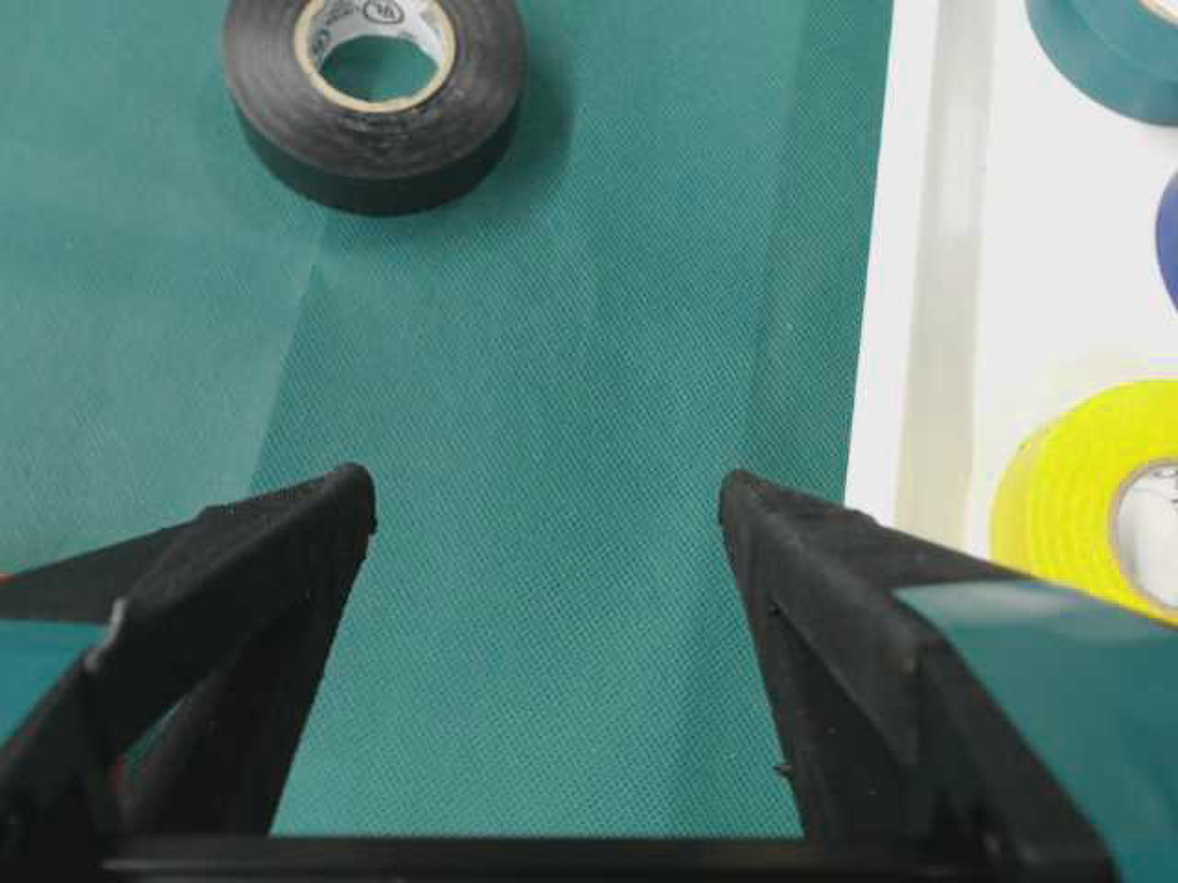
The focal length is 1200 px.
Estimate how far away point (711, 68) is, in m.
0.31
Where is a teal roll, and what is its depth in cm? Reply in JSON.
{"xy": [1114, 46], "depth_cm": 30.3}
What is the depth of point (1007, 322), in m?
0.30
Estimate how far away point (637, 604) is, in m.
0.27
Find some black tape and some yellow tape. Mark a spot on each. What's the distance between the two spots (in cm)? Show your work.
Black tape: at (354, 157), depth ~ 26.9 cm
Yellow tape: at (1057, 501), depth ~ 26.4 cm
Offset across the image ~ 17.4 cm
Depth offset = 26.9 - 26.4 = 0.5 cm
Straight-line distance = sqrt(offset across the image**2 + depth offset**2) = sqrt(17.4**2 + 0.5**2) = 17.4 cm
